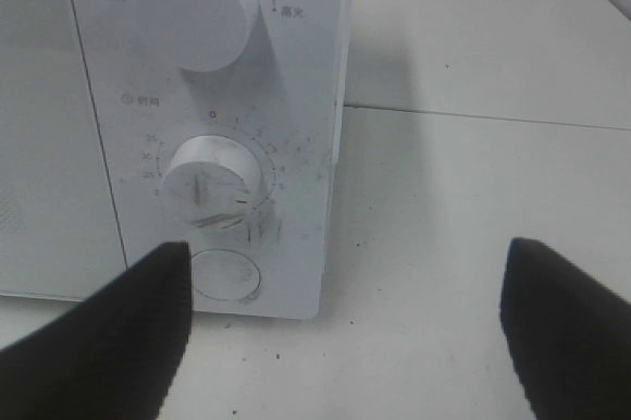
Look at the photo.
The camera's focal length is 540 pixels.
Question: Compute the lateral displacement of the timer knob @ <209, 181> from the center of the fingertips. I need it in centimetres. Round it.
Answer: 5 centimetres left to line up with the timer knob @ <209, 181>.

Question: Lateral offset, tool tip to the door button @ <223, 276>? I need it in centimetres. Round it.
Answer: It's 6 centimetres left.

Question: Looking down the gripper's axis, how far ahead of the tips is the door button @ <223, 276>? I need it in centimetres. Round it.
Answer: About 12 centimetres along the axis.

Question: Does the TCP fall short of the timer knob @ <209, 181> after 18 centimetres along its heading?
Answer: No.

